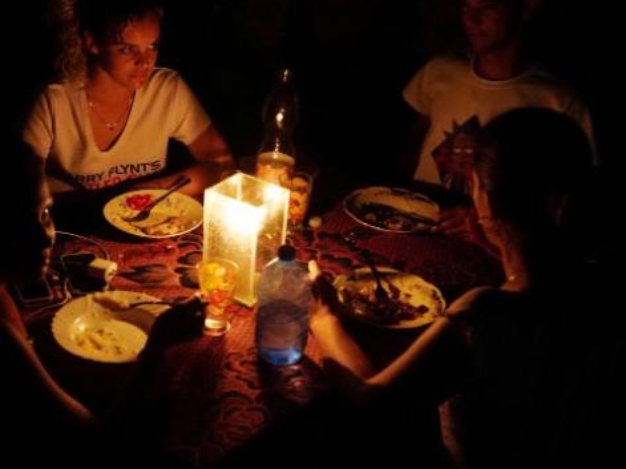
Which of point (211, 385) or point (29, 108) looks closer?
point (211, 385)

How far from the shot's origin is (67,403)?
6.17 ft

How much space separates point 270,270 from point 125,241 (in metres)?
0.76

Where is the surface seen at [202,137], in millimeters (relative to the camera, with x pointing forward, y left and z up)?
(3560, 492, 433)

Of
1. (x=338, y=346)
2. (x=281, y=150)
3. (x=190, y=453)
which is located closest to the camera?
(x=190, y=453)

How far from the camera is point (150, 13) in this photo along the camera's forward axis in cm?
300

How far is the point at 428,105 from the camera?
3781 millimetres

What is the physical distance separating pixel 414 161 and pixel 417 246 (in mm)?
1170

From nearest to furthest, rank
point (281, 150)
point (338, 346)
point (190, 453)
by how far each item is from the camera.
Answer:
point (190, 453)
point (338, 346)
point (281, 150)

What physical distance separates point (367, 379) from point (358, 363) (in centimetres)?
5

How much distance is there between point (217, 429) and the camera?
6.19ft

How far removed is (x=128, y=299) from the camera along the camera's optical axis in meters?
2.30

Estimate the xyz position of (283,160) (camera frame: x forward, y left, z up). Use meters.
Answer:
(2.72, 0.10, 0.25)

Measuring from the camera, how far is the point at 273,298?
2.08 m

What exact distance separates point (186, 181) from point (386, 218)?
30.2 inches

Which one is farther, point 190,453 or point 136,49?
point 136,49

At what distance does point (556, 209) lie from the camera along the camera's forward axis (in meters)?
2.42

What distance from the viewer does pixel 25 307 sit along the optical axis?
2.24 m

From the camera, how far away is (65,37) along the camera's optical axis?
10.3 feet

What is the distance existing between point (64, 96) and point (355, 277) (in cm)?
145

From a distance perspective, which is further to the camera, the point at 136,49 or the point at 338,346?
the point at 136,49

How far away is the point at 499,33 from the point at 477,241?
3.20 ft

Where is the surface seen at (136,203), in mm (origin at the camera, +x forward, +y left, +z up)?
(2837, 627, 108)
